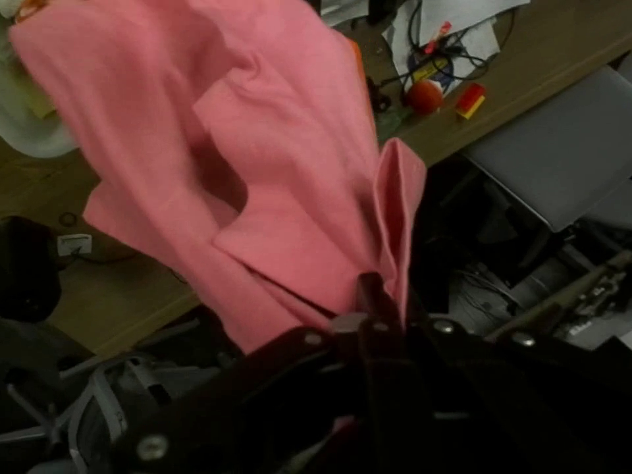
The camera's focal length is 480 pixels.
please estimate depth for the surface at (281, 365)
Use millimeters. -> Approximately 109mm
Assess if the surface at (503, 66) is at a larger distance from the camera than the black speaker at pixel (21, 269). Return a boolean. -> True
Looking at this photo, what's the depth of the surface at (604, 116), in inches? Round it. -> Approximately 55in
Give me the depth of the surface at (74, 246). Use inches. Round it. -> Approximately 38in
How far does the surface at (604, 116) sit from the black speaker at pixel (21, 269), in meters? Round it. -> Approximately 1.51m
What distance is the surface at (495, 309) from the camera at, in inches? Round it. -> Approximately 110in
